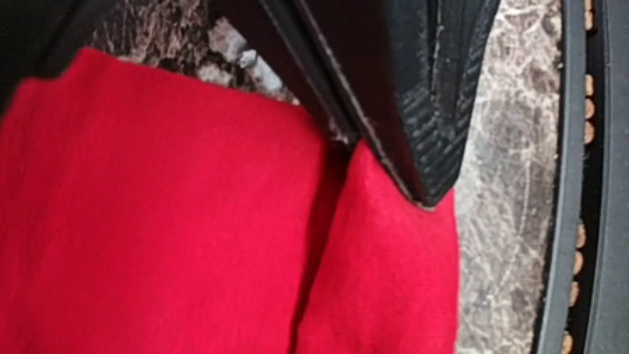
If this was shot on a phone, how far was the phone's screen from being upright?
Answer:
76°
